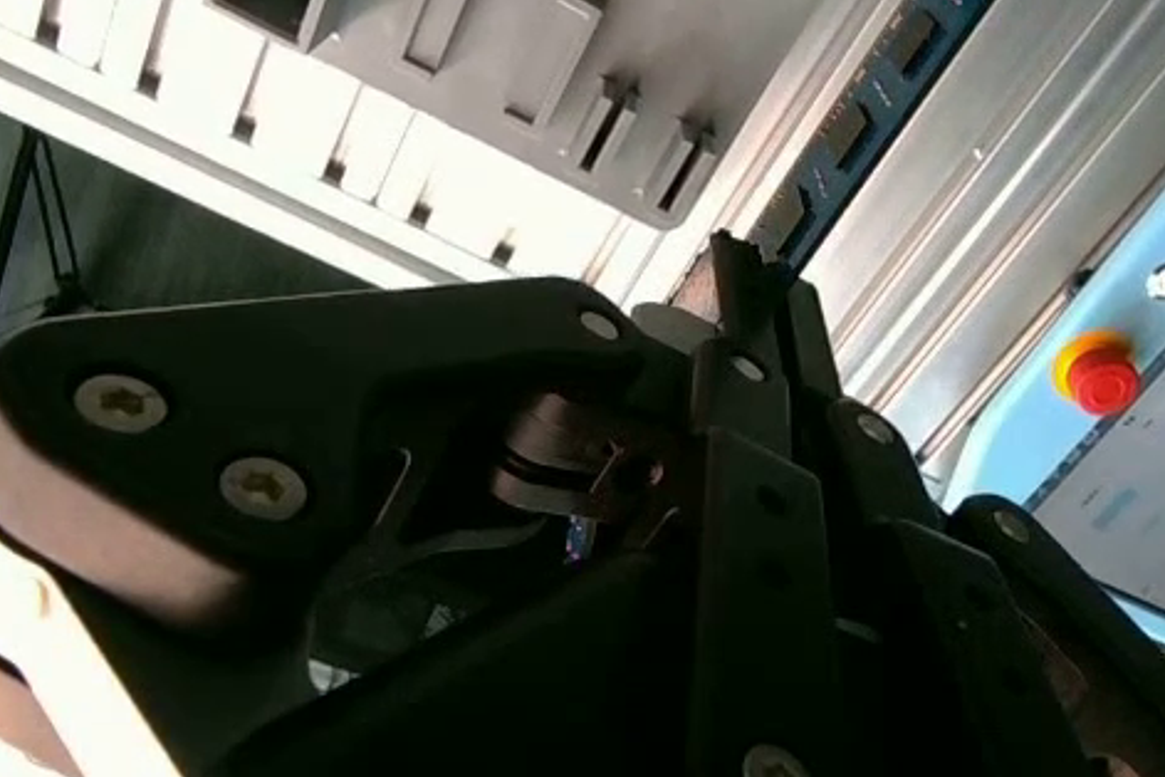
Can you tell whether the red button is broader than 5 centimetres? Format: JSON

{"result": false}

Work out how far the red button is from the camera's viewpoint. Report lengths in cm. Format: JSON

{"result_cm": 42.6}

